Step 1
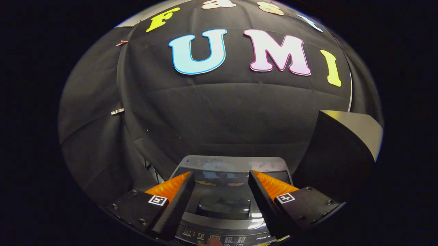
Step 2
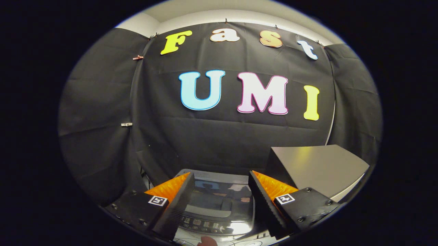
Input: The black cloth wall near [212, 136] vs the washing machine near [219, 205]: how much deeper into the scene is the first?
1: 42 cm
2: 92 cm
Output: 1
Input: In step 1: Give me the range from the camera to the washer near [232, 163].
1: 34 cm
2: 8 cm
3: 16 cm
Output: 1
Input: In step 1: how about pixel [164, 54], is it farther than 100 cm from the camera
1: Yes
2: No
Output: 2
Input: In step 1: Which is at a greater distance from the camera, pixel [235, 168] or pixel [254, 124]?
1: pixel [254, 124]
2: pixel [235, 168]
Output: 1
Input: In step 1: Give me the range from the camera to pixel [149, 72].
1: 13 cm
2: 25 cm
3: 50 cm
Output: 3
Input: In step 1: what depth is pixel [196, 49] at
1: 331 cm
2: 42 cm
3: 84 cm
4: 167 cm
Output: 2
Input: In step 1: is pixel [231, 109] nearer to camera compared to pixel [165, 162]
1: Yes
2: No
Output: 1
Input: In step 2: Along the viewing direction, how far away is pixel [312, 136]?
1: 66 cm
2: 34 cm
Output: 1
